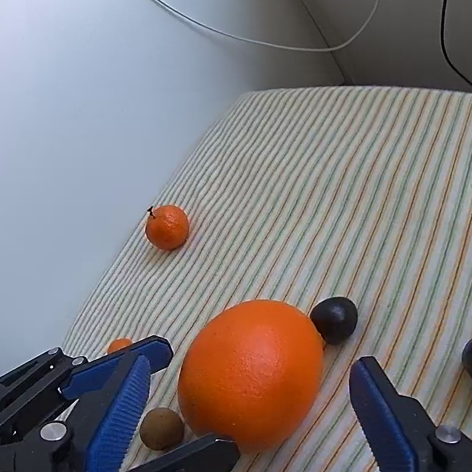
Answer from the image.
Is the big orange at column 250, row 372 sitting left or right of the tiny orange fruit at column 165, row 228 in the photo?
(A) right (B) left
(A) right
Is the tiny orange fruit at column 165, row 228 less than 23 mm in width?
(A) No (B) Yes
(A) No
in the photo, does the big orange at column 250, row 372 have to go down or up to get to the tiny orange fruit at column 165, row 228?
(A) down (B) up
(B) up
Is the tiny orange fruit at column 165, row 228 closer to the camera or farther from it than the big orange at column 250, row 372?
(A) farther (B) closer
(A) farther
